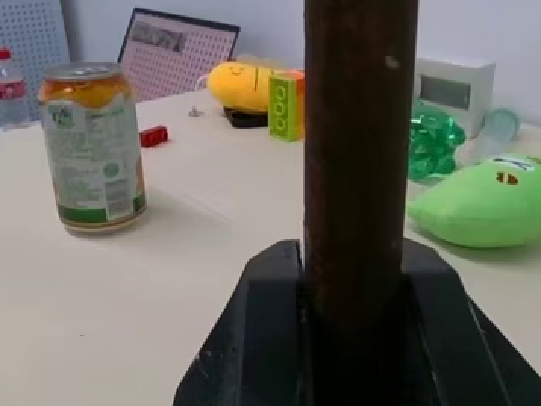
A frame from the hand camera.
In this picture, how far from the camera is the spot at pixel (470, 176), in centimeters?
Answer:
Around 39.2 centimeters.
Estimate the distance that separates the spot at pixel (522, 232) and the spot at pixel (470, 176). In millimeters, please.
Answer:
Around 48 millimeters.
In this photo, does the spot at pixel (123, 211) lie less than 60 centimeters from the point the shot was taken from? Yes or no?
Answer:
Yes.
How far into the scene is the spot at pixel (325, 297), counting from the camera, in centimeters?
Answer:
Around 7.2 centimeters.
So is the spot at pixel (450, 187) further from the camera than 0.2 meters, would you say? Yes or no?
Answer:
Yes.
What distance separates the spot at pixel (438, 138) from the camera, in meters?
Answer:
Around 0.486 meters.
